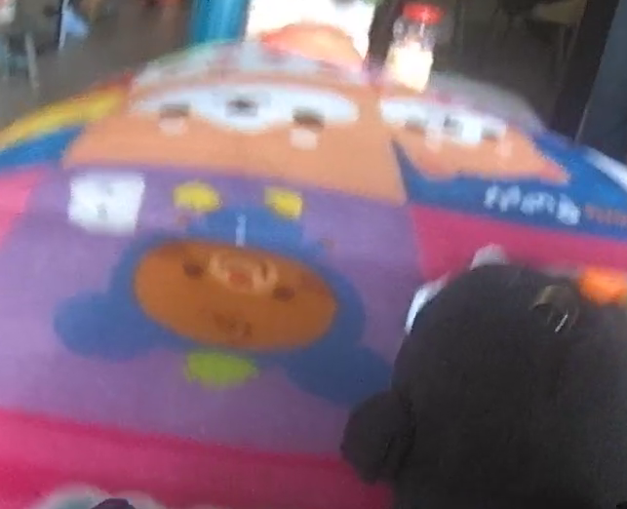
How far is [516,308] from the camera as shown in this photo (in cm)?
15.4

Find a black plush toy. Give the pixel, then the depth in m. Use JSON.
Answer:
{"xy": [514, 418], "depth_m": 0.144}

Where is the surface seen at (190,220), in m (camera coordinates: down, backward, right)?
(-0.016, -0.340, -0.058)

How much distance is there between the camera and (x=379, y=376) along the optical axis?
0.880 ft

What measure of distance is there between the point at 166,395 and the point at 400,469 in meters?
0.100

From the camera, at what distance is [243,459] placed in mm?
213

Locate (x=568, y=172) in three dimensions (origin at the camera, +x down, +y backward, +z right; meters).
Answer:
(-0.062, -0.501, 0.182)

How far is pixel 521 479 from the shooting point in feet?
0.468

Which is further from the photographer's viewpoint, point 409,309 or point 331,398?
point 409,309

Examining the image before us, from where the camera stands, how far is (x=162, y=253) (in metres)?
0.314

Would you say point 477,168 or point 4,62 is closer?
point 477,168

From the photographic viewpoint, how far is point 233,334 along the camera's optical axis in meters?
0.271

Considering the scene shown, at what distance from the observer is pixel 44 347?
240 mm

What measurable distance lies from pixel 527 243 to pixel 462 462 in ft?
0.887

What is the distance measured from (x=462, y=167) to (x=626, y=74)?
1.873 metres

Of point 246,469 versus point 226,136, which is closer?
point 246,469

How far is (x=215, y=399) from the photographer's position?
236mm

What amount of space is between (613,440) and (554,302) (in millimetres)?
33
